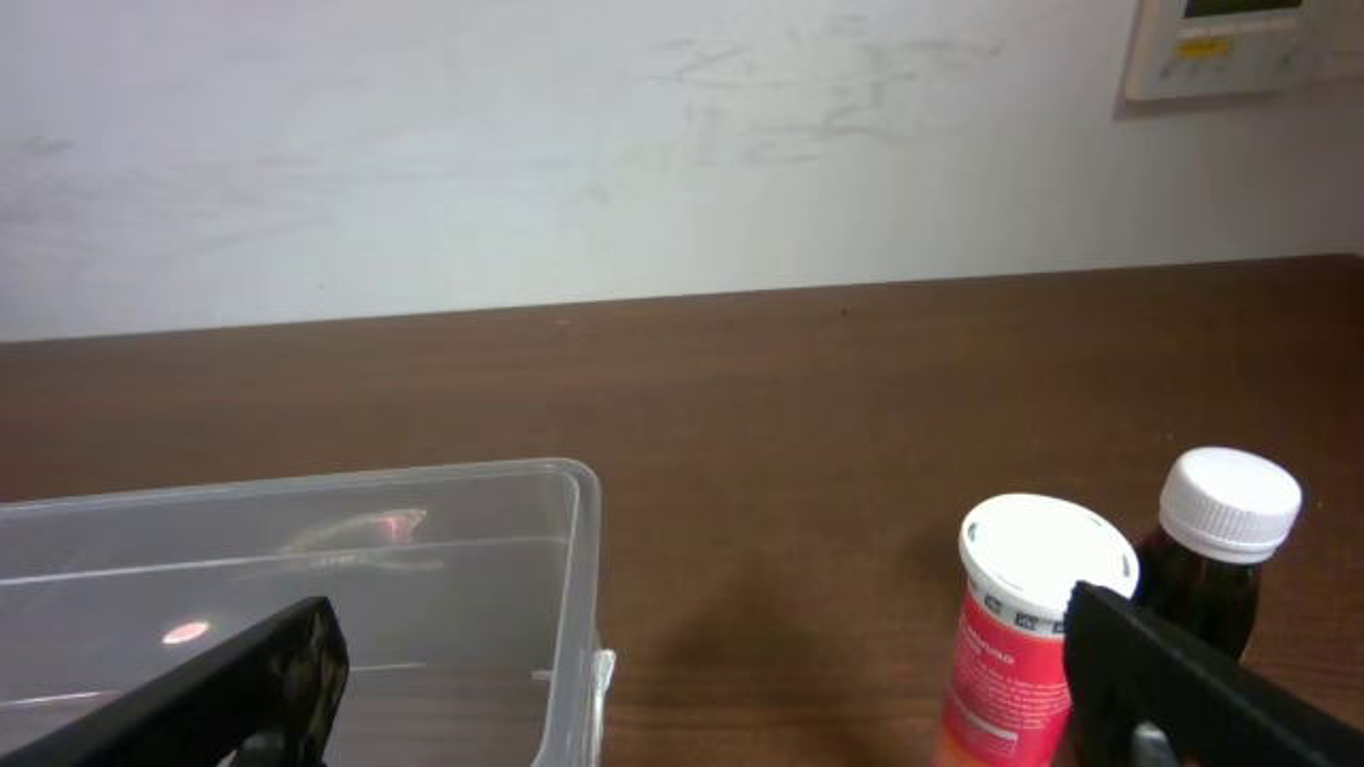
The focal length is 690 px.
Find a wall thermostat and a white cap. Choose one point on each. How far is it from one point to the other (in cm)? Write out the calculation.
Wall thermostat: pixel (1220, 45), depth ≈ 51.8 cm
White cap: pixel (1228, 497), depth ≈ 19.2 cm
Gap across the image ≈ 38.4 cm
Depth gap = 51.8 - 19.2 = 32.6 cm
Distance = sqrt(gap across the image^2 + depth gap^2) = sqrt(38.4^2 + 32.6^2) = 50.4 cm
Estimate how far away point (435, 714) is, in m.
0.275
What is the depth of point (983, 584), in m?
0.156
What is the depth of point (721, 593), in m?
0.321
